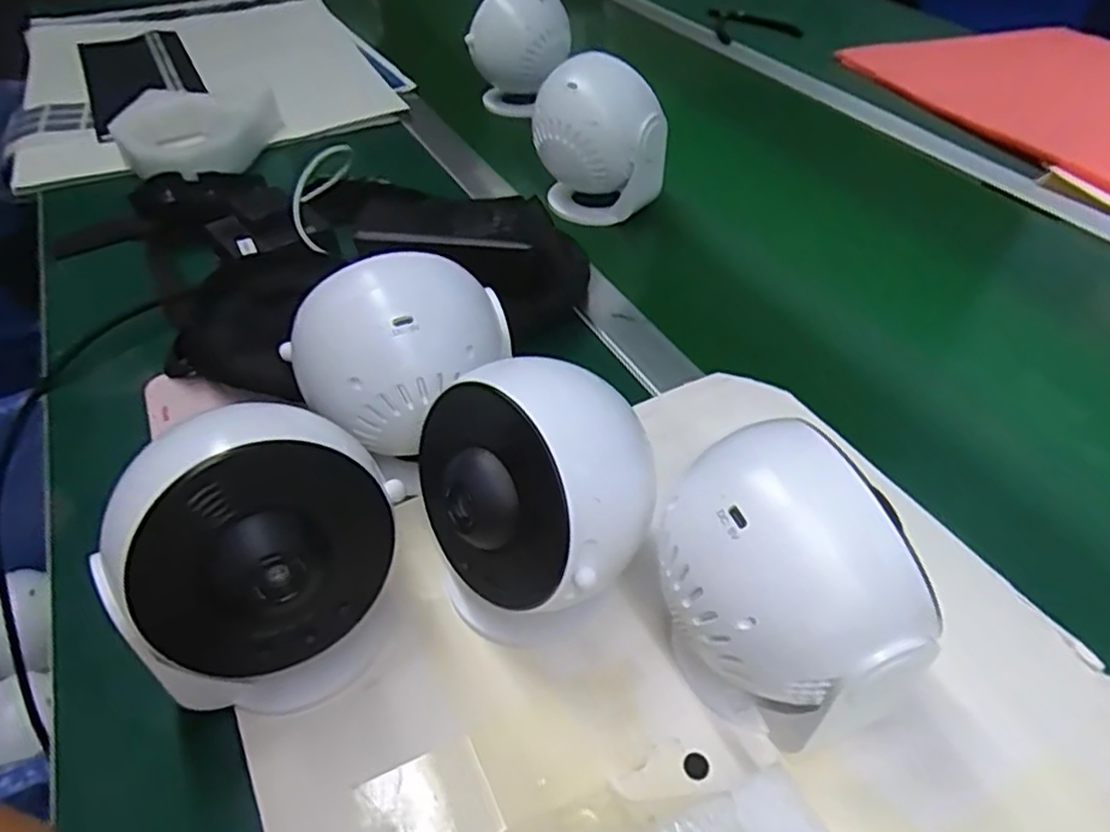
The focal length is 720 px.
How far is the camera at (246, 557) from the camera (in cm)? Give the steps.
Edge pixels: (88, 559), (393, 559)
True size ≈ 12.6 cm
Size in the image = 393 - 88 = 305 px
Depth = focal length · true size / size in the image = 720 · 12.6 / 305 = 29.7 cm
